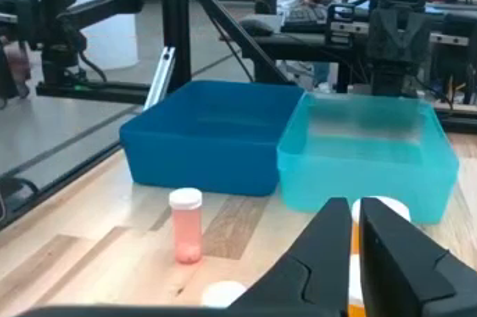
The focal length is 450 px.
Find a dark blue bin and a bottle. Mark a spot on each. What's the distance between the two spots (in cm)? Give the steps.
Dark blue bin: pixel (200, 141), depth ≈ 48.1 cm
Bottle: pixel (184, 199), depth ≈ 37.5 cm
Offset across the image ≈ 4.9 cm
Depth offset = 48.1 − 37.5 = 10.6 cm
Distance = √(offset across the image² + depth offset²) = √(4.9² + 10.6²) = 11.7 cm
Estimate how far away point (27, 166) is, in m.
2.465
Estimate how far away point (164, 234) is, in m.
0.432
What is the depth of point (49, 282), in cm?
36.0
